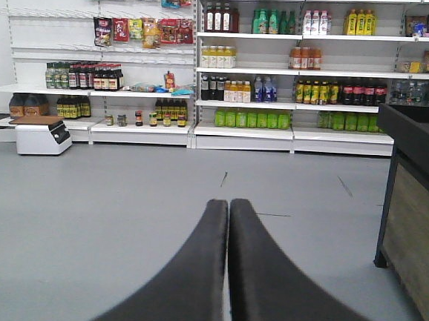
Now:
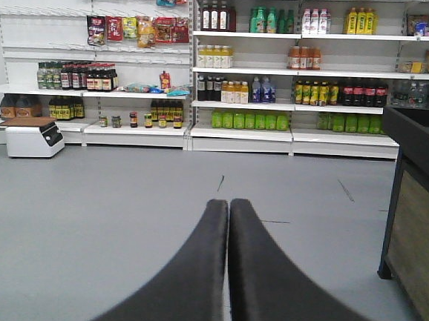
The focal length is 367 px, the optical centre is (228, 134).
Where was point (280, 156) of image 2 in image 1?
[282, 153]
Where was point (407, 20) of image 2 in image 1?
[406, 21]
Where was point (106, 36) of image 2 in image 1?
[112, 37]
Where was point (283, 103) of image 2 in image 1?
[285, 102]
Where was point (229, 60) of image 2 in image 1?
[232, 60]
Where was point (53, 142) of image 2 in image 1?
[61, 140]
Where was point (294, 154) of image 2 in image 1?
[295, 152]
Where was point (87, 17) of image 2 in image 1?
[94, 18]
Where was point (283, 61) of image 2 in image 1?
[284, 62]
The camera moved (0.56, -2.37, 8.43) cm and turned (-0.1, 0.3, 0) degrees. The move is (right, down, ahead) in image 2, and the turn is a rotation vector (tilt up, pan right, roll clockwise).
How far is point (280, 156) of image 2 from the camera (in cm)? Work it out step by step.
Match in image 1: (282, 153)
Lens distortion: small
Corrected for the turn = (282, 153) rotated by (0.1, -0.3, 0) degrees = (280, 152)
Disparity in y = 152 - 156 = -4 px, too small to triangulate
Depth ≈ 306.6 cm
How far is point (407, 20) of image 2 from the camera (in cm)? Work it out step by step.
Match in image 1: (406, 21)
Lens distortion: small
Corrected for the turn = (406, 21) rotated by (0.1, -0.3, 0) degrees = (404, 21)
Disparity in x = 404 - 407 = -3 px, too small to triangulate
Depth ≈ 295.8 cm
